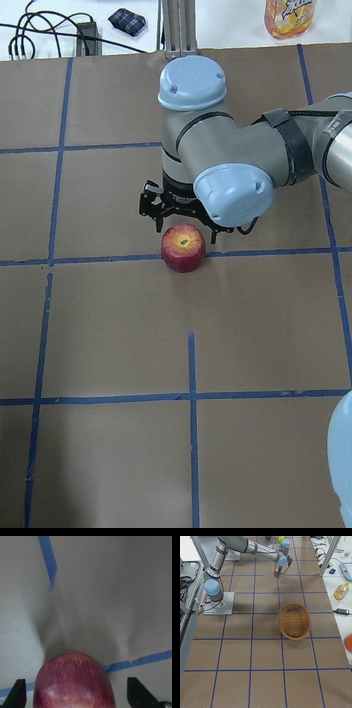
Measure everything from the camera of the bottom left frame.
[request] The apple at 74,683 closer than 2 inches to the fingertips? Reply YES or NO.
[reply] YES
